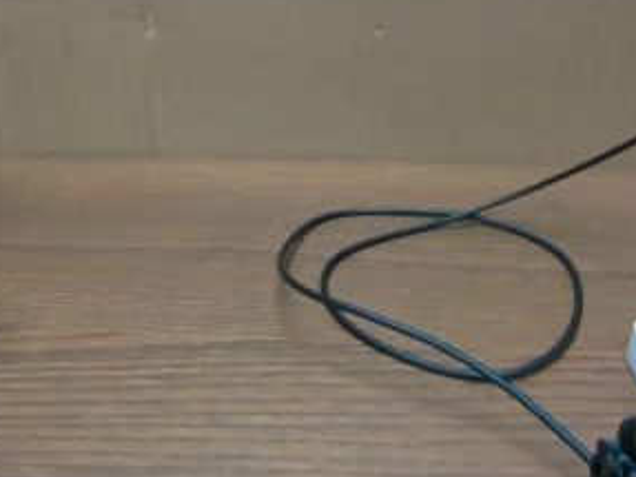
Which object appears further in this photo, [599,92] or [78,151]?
[78,151]

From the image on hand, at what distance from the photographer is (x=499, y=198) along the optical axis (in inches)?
22.50

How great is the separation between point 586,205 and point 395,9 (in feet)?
0.70

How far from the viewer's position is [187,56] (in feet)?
1.96

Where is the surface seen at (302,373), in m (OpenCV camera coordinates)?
(-0.009, 0.071, 0.390)

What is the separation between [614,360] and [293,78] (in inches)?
13.20

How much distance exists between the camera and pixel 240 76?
60.5cm

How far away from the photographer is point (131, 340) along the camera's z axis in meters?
0.41

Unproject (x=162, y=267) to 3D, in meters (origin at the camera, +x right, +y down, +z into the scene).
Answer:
(-0.105, 0.019, 0.481)

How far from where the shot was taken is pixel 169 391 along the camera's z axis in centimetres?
37.5

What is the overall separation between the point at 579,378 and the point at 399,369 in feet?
0.30

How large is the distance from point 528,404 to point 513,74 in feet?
1.06

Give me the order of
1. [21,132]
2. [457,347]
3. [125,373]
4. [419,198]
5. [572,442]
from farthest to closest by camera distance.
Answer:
1. [21,132]
2. [419,198]
3. [457,347]
4. [125,373]
5. [572,442]

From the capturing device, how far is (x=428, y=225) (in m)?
0.53

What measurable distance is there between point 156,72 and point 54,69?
3.61 inches

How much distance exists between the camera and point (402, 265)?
19.23 inches

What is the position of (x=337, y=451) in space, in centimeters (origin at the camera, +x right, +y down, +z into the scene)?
(0.8, 9.8, 34.4)

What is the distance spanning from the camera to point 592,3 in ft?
1.86

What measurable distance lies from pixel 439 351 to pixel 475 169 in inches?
10.07

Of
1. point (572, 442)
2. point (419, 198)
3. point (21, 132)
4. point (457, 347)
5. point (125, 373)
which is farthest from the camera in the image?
point (21, 132)

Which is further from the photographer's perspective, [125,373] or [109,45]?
[109,45]

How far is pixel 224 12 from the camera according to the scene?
1.898ft

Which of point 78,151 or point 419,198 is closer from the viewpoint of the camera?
point 419,198
